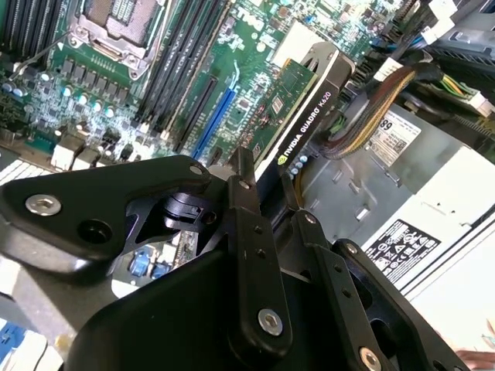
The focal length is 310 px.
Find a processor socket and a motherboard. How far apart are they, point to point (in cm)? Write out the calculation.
Processor socket: pixel (124, 30), depth ≈ 27.0 cm
Motherboard: pixel (110, 81), depth ≈ 29.3 cm
Gap in the image plane ≈ 4.4 cm
Depth gap = 29.3 − 27.0 = 2.3 cm
Distance = √(gap in the image plane² + depth gap²) = √(4.4² + 2.3²) = 5.0 cm
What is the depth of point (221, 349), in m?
0.06
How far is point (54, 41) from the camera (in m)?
0.27
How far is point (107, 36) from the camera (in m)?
0.27
